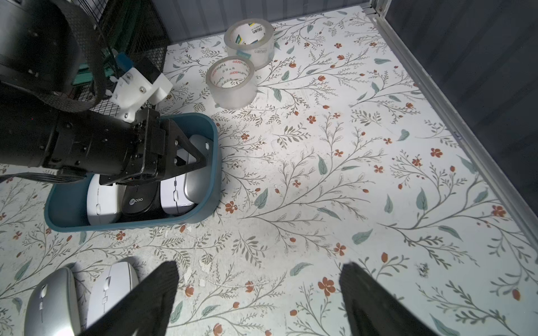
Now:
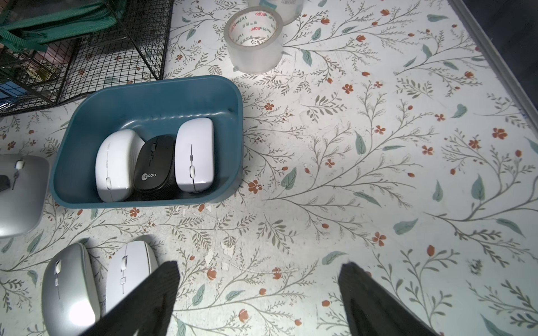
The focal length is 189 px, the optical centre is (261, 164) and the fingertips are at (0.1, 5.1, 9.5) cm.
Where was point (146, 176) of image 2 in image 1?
[134, 201]
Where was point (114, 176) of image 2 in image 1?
[104, 203]
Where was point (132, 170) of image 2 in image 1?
[120, 197]
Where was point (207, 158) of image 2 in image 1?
[190, 183]
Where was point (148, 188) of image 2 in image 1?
[135, 211]
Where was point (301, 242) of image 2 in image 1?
[272, 256]
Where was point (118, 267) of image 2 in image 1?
[101, 288]
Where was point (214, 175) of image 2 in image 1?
[195, 198]
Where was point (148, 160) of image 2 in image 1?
[135, 187]
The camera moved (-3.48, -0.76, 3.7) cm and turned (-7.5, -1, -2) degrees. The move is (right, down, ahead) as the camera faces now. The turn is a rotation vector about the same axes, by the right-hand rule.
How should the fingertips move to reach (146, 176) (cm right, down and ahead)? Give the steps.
Same point in image 1: (134, 201)
Lens distortion: small
Without the rotation = (134, 201) rotated by (7.5, 1, 2) degrees = (140, 171)
Shift in x = 140 - 146 = -6 px, too small to triangulate
Depth ~ 25.4 cm
Right of the camera = (x - centre x) * depth / focal length = (146 - 261) * 25.4 / 189 = -15.5 cm
Down from the camera = (y - centre y) * depth / focal length = (176 - 164) * 25.4 / 189 = 1.6 cm
From the fingertips = (right, down, depth) - fingertips = (-15.5, 1.6, 25.4) - (0.1, 5.1, 9.5) = (-15.6, -3.5, 15.9) cm
Between the fingers? no
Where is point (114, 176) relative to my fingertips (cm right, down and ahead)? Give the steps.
Same point in image 1: (104, 203)
Lens distortion: small
Without the rotation = (104, 203) rotated by (7.5, 1, 2) degrees = (111, 172)
Shift in y = 172 - 176 = -4 px, too small to triangulate
Depth ~ 26.5 cm
Right of the camera = (x - centre x) * depth / focal length = (114 - 261) * 26.5 / 189 = -20.6 cm
Down from the camera = (y - centre y) * depth / focal length = (176 - 164) * 26.5 / 189 = 1.7 cm
From the fingertips = (right, down, depth) - fingertips = (-20.6, 1.7, 26.5) - (0.1, 5.1, 9.5) = (-20.7, -3.4, 17.0) cm
Between the fingers? no
